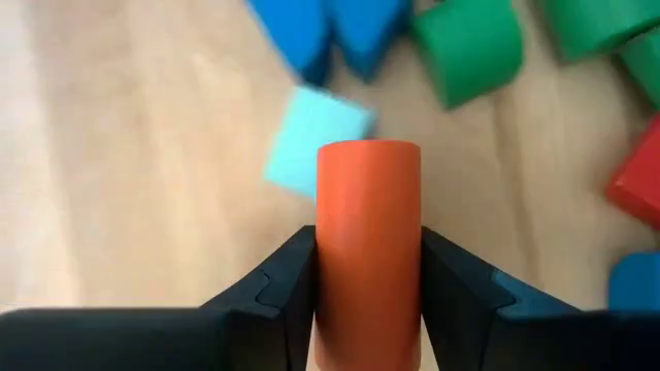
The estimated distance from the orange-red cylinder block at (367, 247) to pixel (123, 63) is 138 millimetres.
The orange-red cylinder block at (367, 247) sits 81 millimetres from the camera.
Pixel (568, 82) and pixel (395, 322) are 115 millimetres apart.
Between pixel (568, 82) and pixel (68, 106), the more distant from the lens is pixel (68, 106).
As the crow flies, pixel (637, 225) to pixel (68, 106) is 239 millimetres.
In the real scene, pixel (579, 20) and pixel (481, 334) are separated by 111 millimetres, point to point.
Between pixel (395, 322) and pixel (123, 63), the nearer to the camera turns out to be pixel (395, 322).
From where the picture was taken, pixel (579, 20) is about 111 millimetres away.
